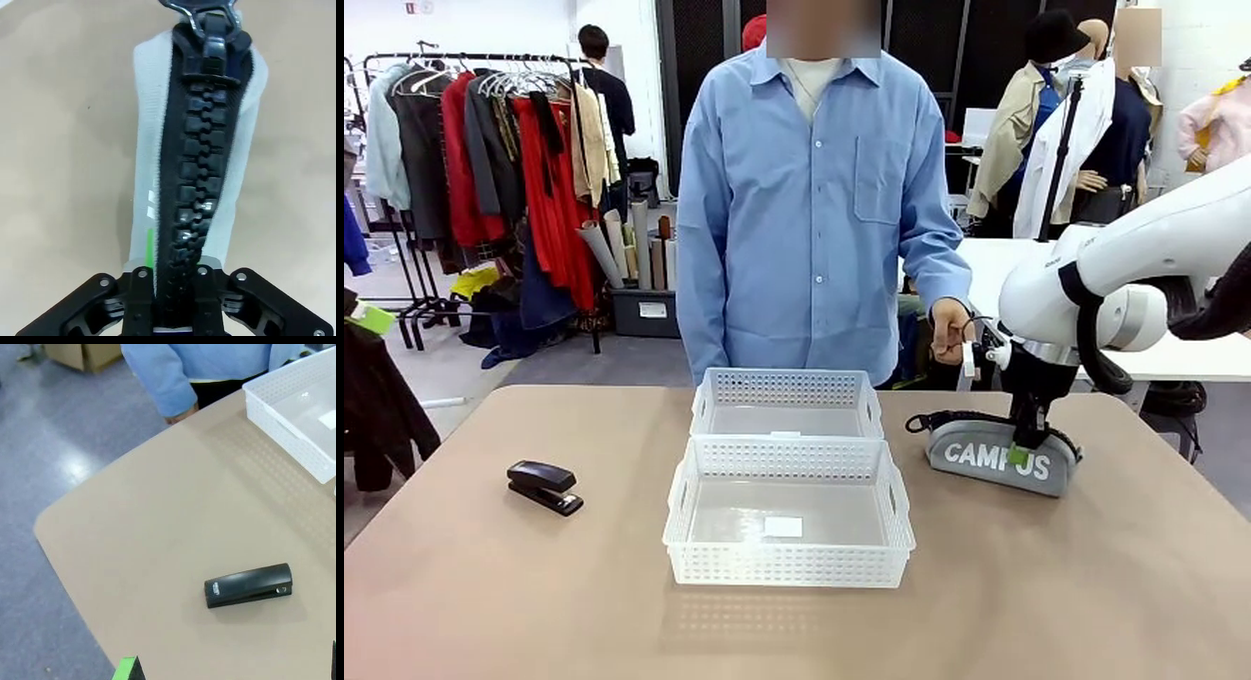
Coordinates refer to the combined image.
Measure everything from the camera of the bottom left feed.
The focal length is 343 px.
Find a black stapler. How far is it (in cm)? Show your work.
Pixel: (249, 585)
Edge pixels: (204, 593), (292, 578)
Size in pixels = √((292 - 204)² + (593 - 578)²) = 89 px
Actual size ≈ 11.4 cm
Depth = focal length · actual size / size in pixels = 343 · 11.4 / 89 = 43.9 cm
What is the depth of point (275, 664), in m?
0.439
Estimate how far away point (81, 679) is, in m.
1.299
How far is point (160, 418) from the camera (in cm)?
183.0
